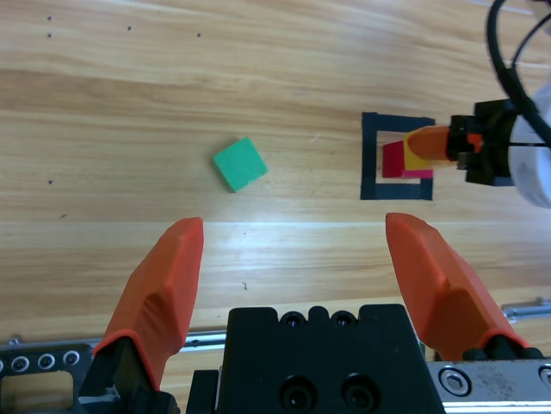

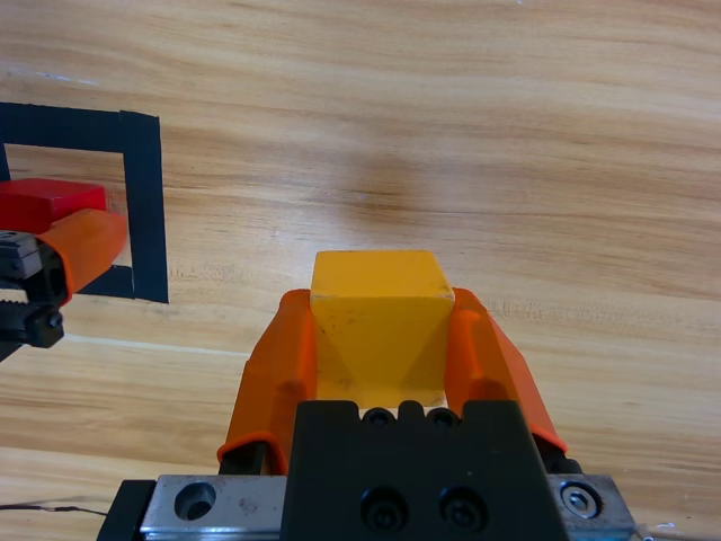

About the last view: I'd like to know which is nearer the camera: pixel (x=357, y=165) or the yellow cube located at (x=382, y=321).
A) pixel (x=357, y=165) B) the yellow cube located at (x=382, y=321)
B) the yellow cube located at (x=382, y=321)
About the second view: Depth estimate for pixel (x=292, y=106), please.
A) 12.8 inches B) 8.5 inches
B) 8.5 inches
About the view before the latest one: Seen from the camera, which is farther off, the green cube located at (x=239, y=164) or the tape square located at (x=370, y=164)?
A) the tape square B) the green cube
A) the tape square
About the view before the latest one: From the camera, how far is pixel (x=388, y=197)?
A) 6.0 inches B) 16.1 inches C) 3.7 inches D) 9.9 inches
B) 16.1 inches
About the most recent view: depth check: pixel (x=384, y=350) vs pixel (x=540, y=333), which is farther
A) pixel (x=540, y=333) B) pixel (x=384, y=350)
A) pixel (x=540, y=333)
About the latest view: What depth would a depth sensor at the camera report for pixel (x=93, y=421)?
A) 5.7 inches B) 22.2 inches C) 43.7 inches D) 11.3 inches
D) 11.3 inches
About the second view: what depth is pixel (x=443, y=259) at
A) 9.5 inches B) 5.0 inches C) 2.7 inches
A) 9.5 inches
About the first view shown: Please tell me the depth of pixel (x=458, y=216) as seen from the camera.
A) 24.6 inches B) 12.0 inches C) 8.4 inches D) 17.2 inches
D) 17.2 inches
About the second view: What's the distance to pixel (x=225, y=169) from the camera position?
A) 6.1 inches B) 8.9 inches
B) 8.9 inches
